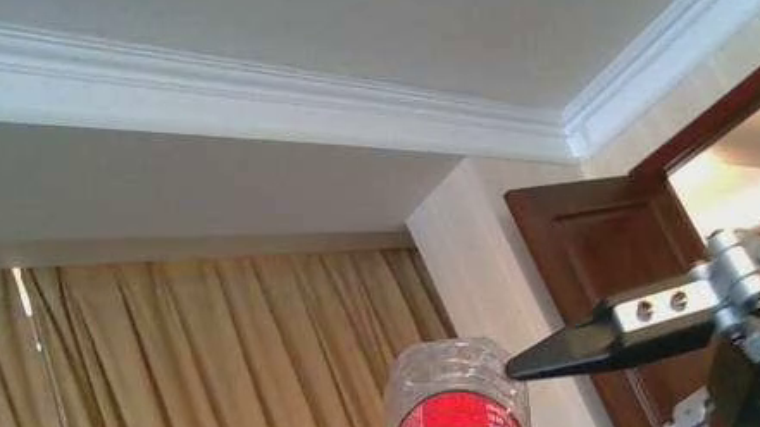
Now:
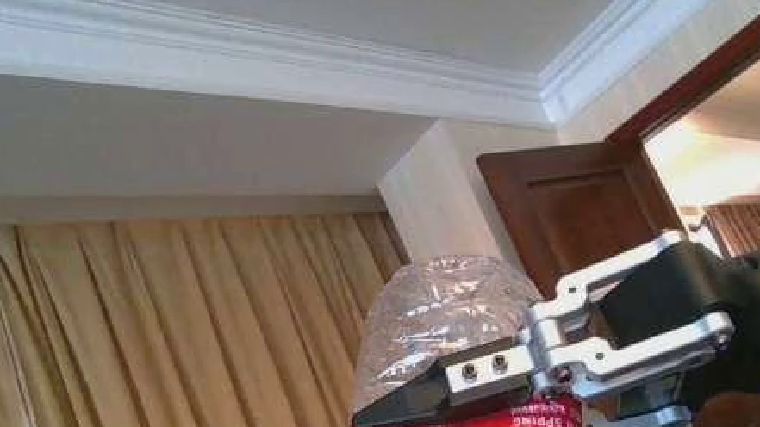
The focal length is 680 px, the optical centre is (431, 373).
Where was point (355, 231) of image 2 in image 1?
[384, 267]
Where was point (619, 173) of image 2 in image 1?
[645, 205]
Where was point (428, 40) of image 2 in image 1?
[454, 81]
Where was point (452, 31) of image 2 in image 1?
[477, 72]
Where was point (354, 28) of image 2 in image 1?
[382, 72]
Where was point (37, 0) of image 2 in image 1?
[85, 56]
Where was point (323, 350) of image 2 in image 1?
[353, 384]
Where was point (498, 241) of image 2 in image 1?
[527, 275]
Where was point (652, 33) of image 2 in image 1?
[674, 69]
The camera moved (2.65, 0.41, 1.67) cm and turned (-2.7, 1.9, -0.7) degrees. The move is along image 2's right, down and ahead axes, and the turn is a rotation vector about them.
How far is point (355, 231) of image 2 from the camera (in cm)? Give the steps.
Match in image 1: (384, 267)
Lens distortion: small
With the camera's turn undone = (384, 267) rotated by (2.7, -1.9, 0.7) degrees = (362, 233)
Disparity in x = 362 - 355 = 7 px, too small to triangulate
Depth ~ 313.8 cm
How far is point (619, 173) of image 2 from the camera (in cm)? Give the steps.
Match in image 1: (645, 205)
Lens distortion: small
With the camera's turn undone = (645, 205) rotated by (2.7, -1.9, 0.7) degrees = (625, 175)
Disparity in x = 625 - 619 = 6 px, too small to triangulate
Depth ~ 259.7 cm
